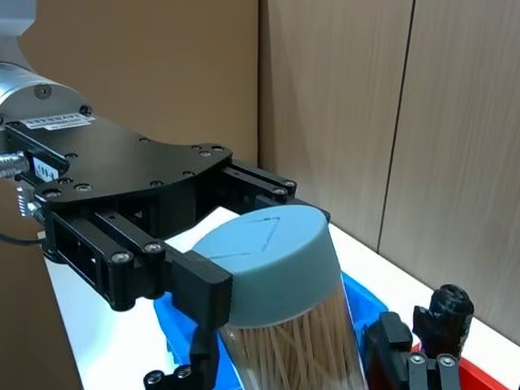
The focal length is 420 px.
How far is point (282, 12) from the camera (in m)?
0.80
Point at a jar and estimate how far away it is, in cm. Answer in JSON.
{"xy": [288, 332], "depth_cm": 13.4}
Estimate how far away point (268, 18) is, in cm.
84.0
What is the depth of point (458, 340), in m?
0.39
